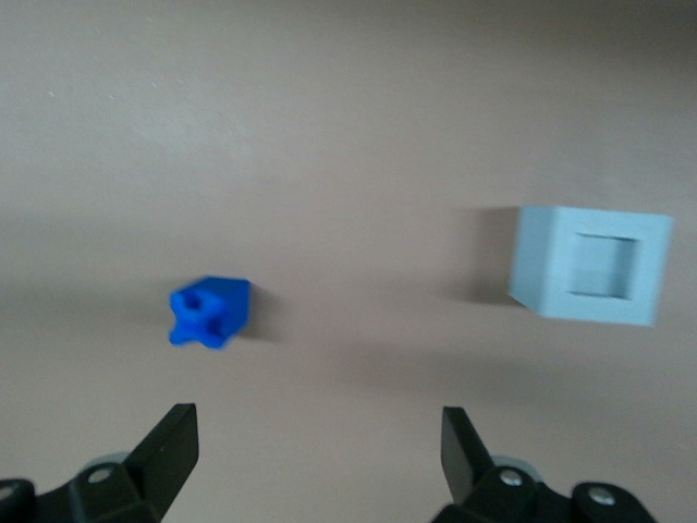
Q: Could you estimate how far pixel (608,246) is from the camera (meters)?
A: About 0.344 meters.
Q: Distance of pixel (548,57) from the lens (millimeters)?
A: About 389 millimeters.
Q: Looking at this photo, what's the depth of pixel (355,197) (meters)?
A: About 0.410 meters.
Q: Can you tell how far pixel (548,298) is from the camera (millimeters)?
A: About 346 millimeters.
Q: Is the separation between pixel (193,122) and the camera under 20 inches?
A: Yes.
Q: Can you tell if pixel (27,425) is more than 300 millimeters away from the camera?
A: Yes.
